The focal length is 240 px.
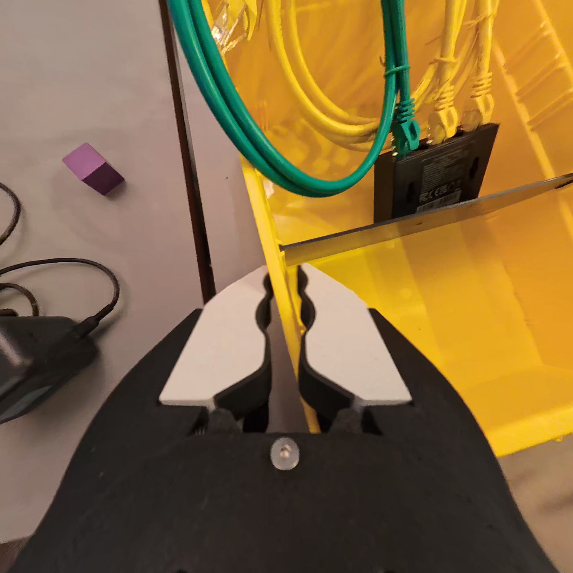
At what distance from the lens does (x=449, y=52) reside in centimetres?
13.7

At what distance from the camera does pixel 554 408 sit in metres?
0.15

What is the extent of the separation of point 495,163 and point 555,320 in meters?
0.13

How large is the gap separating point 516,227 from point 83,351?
13.89 inches

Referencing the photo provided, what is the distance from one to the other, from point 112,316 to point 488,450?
9.57 inches

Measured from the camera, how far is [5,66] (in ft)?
0.74

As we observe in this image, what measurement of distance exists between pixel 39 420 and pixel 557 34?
44.5 centimetres

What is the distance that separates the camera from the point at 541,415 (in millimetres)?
148

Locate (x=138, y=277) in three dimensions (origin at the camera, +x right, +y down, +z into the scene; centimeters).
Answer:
(-12.8, -0.7, 20.7)

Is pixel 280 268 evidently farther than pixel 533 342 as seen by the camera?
No

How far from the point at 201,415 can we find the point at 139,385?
0.067 feet

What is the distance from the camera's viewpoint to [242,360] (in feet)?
0.24

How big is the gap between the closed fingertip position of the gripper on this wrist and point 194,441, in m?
0.10

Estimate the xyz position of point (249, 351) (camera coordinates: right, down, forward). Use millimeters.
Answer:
(-12, 21, 76)

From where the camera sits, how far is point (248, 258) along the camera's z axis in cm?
20.4

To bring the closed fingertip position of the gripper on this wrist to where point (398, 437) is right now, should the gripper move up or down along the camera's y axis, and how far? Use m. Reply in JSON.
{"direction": "down", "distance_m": 0.045}

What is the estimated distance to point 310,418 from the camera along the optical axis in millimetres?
122

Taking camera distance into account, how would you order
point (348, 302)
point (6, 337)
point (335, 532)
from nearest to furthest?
1. point (335, 532)
2. point (348, 302)
3. point (6, 337)

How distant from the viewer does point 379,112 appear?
219 millimetres

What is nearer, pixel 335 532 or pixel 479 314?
pixel 335 532

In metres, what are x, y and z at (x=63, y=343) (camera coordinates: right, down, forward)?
(-0.162, 0.041, 0.174)

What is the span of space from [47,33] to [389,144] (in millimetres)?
339

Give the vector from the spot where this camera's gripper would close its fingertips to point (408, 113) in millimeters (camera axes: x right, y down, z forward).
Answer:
(73, -94, 2)

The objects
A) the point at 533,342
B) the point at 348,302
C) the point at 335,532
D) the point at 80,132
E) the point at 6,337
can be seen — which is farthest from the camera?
the point at 80,132

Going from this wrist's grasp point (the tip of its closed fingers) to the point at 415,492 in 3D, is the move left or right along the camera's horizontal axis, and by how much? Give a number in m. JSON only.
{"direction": "right", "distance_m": 0.023}

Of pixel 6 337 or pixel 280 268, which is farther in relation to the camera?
pixel 6 337

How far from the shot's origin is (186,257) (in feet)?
0.69
